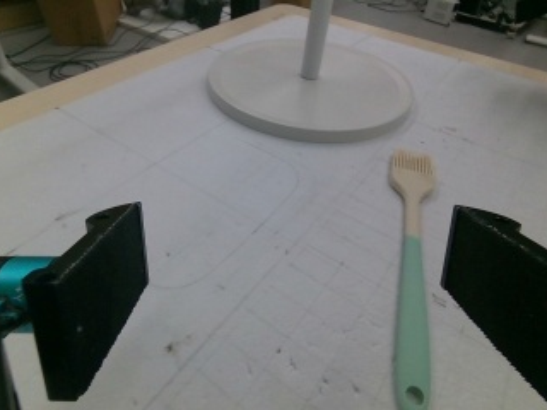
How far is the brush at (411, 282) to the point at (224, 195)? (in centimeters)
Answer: approx. 13.3 cm
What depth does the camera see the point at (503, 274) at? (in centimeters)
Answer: approx. 8.2 cm
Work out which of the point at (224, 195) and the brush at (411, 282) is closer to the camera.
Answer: the brush at (411, 282)
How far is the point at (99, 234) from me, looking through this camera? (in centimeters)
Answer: approx. 7.9 cm
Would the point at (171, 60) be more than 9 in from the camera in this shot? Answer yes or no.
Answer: yes
